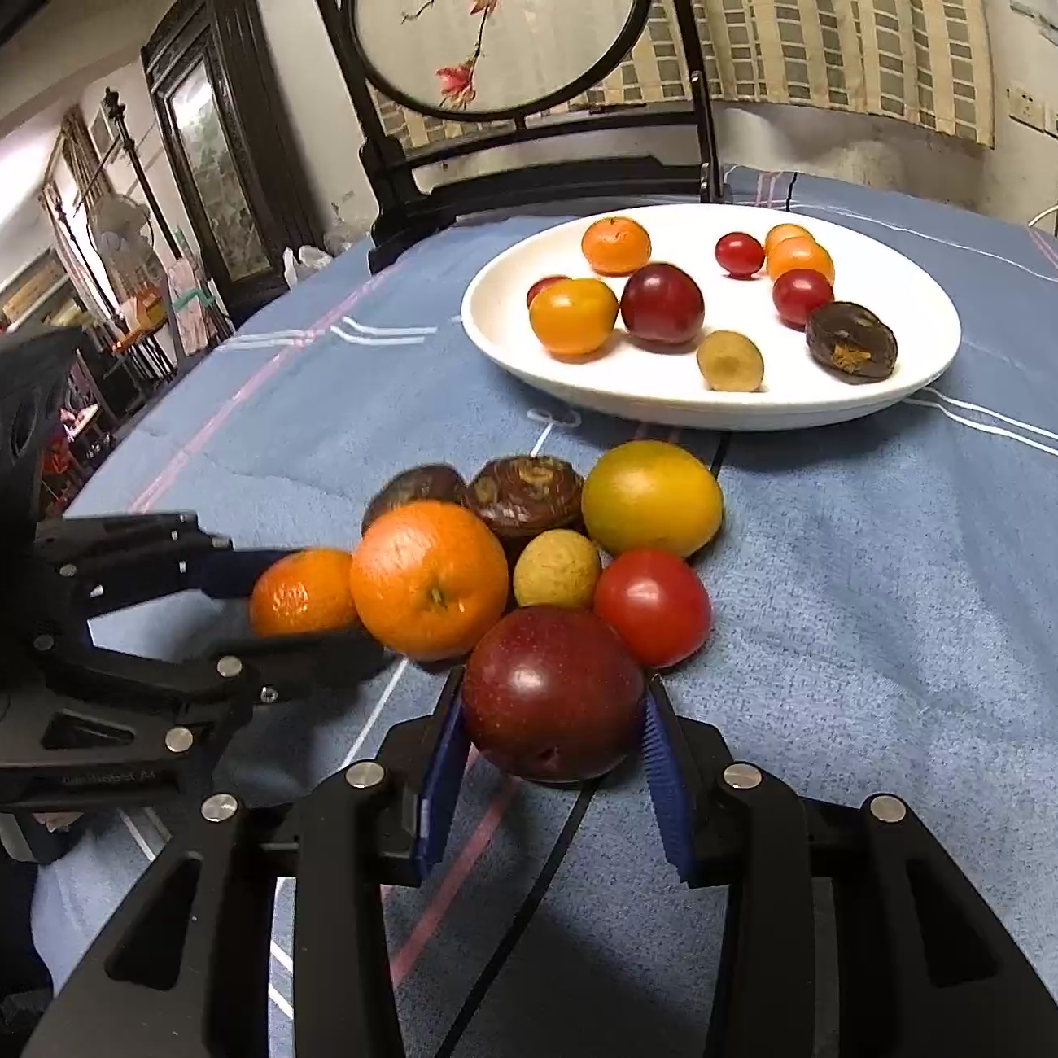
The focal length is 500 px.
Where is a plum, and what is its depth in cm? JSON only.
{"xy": [553, 692], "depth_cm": 9.5}
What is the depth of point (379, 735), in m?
0.136
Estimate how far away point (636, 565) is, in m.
0.126
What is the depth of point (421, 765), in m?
0.081
